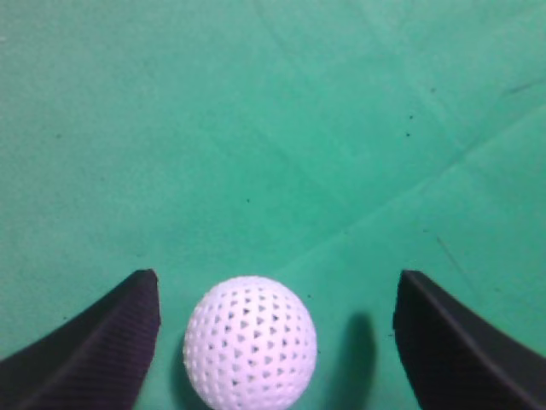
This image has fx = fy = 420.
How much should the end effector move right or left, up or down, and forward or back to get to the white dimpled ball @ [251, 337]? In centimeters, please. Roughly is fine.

1 to the left; 0 down; 1 back

